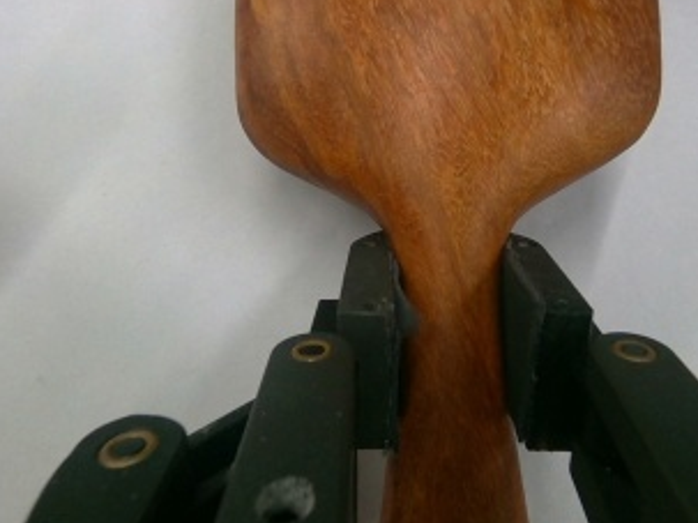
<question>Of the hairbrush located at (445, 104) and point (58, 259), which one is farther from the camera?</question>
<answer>point (58, 259)</answer>
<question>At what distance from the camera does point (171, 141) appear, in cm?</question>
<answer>approximately 12.9 centimetres</answer>
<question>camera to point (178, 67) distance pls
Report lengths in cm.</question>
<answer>approximately 13.6 centimetres</answer>
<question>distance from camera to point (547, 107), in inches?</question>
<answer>approximately 3.5 inches</answer>
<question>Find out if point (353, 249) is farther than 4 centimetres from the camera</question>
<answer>yes</answer>
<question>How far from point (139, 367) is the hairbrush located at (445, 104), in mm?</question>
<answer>approximately 83 millimetres</answer>
